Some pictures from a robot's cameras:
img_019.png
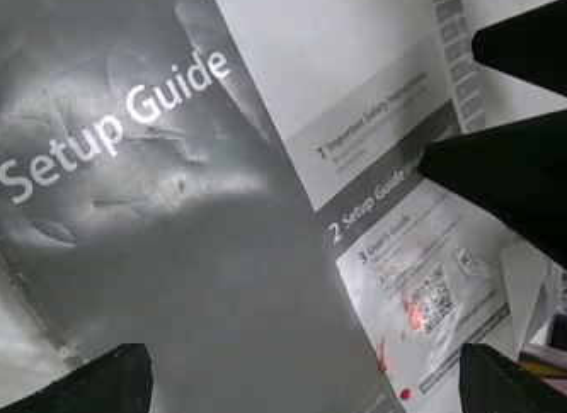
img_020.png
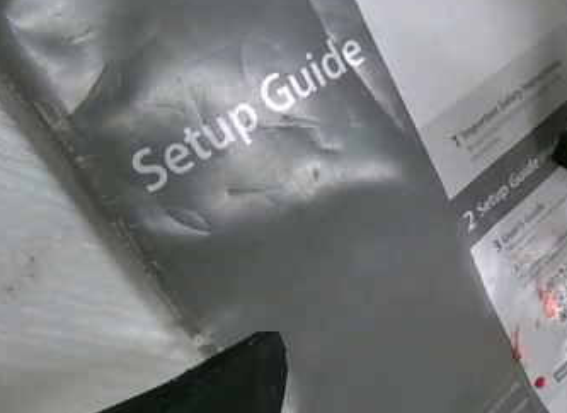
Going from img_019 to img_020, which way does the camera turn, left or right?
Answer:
left
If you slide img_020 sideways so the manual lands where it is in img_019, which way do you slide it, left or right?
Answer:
left
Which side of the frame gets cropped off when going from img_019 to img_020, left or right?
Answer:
right
